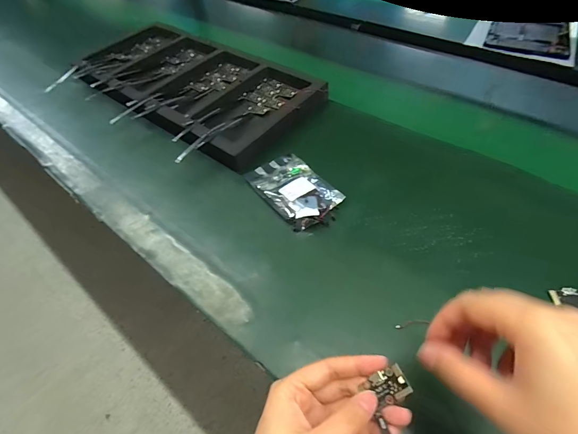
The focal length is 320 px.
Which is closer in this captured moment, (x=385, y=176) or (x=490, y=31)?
(x=385, y=176)

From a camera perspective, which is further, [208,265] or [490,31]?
[490,31]

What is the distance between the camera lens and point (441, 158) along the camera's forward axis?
0.46 meters

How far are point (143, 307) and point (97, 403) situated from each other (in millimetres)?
311

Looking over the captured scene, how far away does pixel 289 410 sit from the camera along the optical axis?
0.23 meters

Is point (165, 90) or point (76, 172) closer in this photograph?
point (76, 172)

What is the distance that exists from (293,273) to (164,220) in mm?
185

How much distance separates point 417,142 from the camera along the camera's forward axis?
47.6cm

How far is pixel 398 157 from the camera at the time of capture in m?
0.48

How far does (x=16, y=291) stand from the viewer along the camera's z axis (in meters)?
1.18

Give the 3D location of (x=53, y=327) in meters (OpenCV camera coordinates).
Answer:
(-0.799, 0.377, 1.085)

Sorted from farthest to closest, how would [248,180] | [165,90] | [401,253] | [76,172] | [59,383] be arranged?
[59,383]
[165,90]
[76,172]
[248,180]
[401,253]

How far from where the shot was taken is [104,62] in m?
0.70

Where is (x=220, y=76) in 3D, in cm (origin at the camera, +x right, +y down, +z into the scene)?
(-13.3, -27.3, 62.2)

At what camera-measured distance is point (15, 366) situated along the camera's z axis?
101.2 centimetres

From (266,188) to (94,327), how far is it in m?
0.99

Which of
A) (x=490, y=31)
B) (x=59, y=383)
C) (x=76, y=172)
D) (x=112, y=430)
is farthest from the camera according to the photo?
(x=59, y=383)

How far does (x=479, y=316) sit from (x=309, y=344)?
168mm

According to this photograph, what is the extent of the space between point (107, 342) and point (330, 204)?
1.02 meters

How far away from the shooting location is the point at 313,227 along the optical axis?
385mm

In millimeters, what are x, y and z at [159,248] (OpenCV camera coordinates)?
(-154, 37, 380)

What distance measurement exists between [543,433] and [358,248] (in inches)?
9.40

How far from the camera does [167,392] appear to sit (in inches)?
36.66
